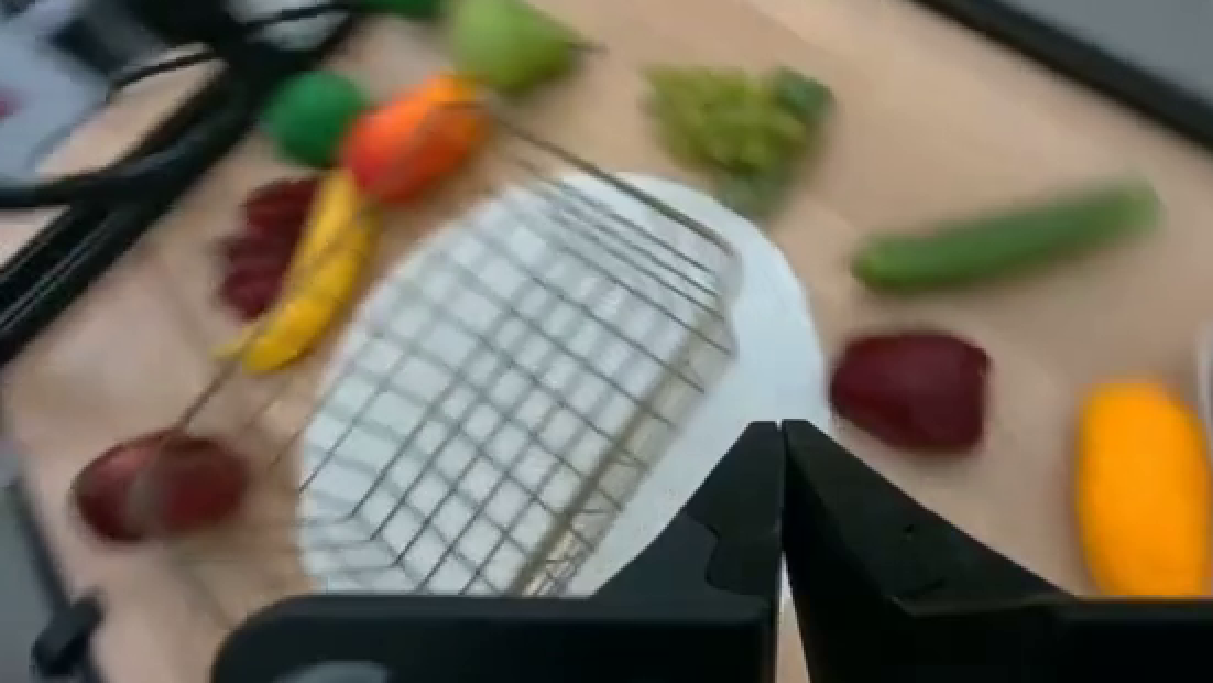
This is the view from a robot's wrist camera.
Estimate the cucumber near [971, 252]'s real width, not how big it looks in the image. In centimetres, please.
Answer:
3.3 centimetres.
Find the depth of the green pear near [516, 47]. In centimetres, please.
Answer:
51.4 centimetres.
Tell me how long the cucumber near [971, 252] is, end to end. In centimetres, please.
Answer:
16.5 centimetres.
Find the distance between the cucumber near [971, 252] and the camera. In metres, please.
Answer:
0.391 metres.
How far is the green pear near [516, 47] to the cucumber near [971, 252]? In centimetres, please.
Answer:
34.9 centimetres.
